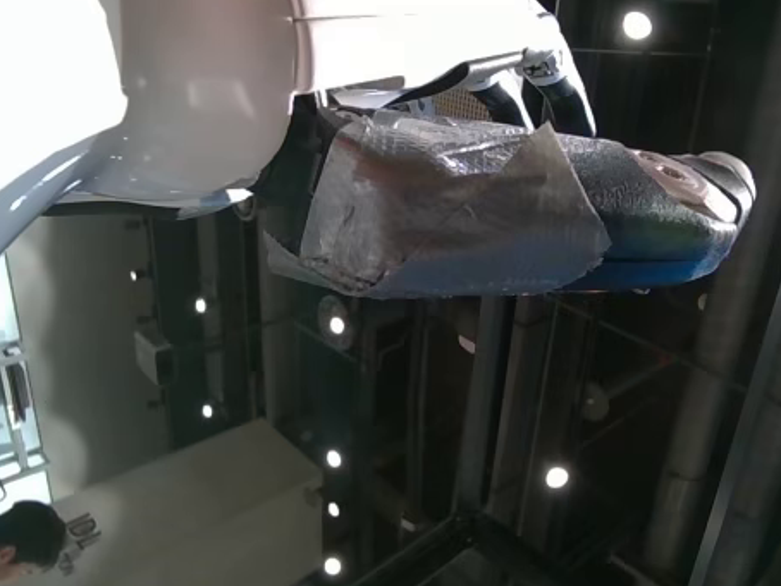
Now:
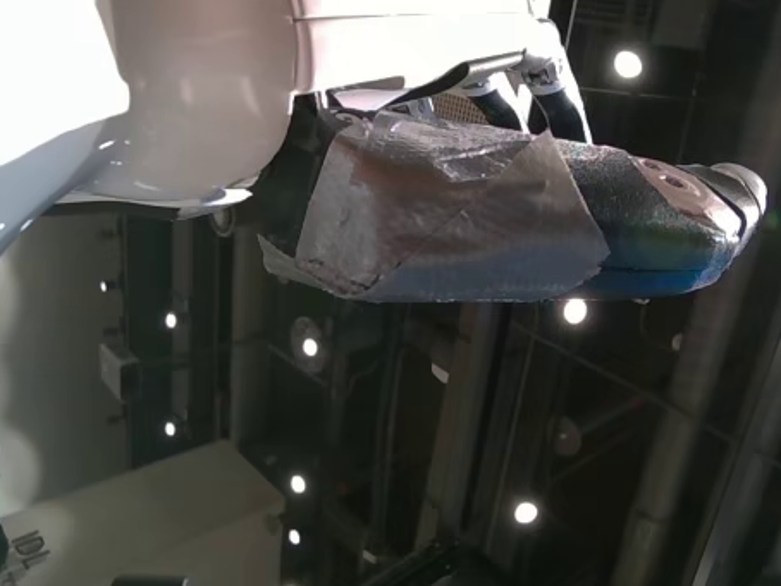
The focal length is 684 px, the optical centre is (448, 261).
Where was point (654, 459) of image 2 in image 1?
[683, 419]
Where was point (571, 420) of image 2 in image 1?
[598, 385]
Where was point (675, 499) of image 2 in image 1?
[705, 457]
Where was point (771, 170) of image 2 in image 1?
out of view
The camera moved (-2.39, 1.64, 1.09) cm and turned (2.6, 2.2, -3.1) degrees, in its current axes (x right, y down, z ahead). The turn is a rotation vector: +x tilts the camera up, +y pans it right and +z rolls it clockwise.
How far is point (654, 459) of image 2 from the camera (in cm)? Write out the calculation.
Match in image 1: (683, 419)
Lens distortion: small
With the camera's turn undone = (683, 419) rotated by (-2.6, -2.2, 3.1) degrees = (647, 462)
Shift in x = 647 − 654 = -7 px, too small to triangulate
Estimated depth ≈ 285.6 cm
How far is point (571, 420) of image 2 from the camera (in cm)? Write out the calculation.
Match in image 1: (598, 385)
Lens distortion: small
With the camera's turn undone = (598, 385) rotated by (-2.6, -2.2, 3.1) degrees = (564, 424)
Shift in x = 564 − 571 = -7 px, too small to triangulate
Estimated depth ≈ 309.2 cm
